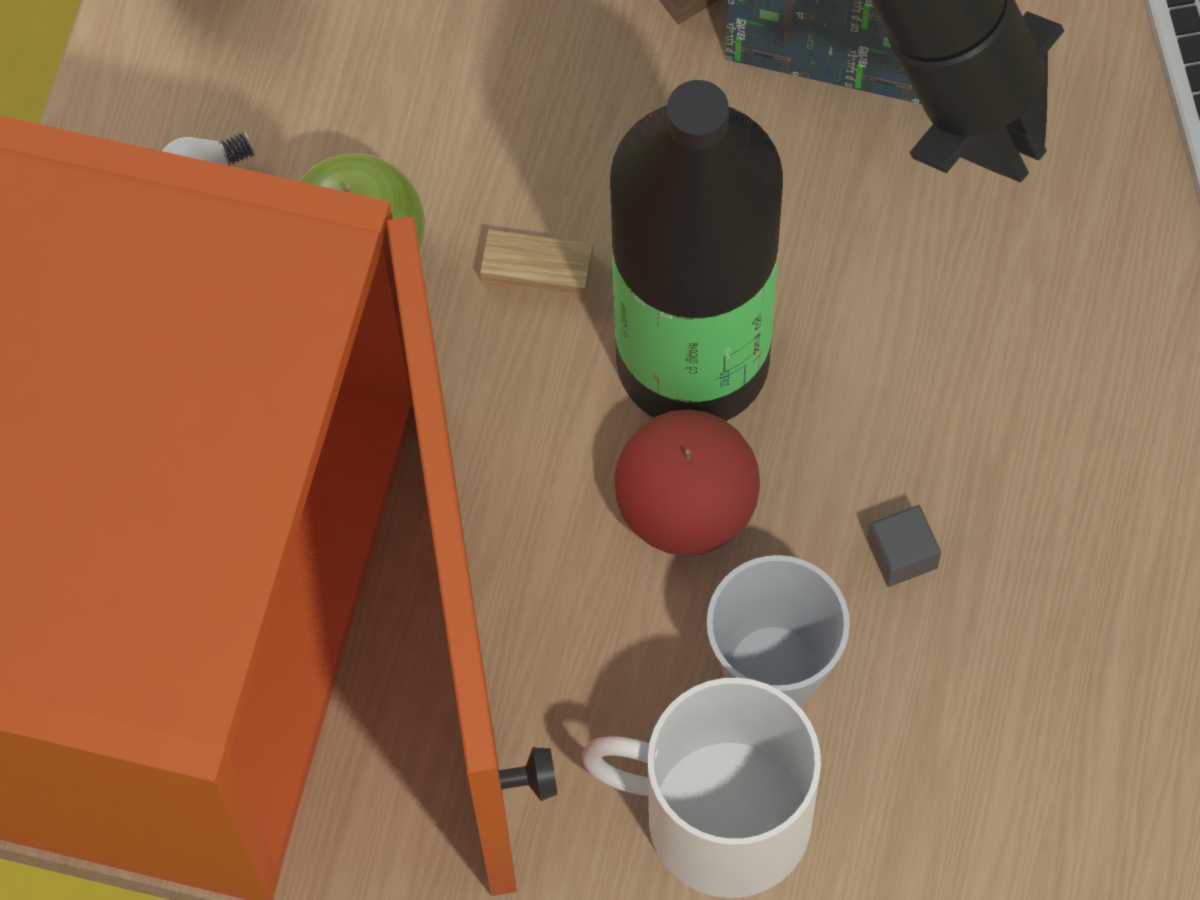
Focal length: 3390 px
- Tell me the width of the block at column 903, row 545 in the real world.
- 0.04 metres
- Can you estimate how far the bottle at column 695, row 254 is from the mug at column 724, row 785?
- 0.31 metres
- Distance between the cup at column 779, row 625 and the block at column 903, row 545 please
- 0.08 metres
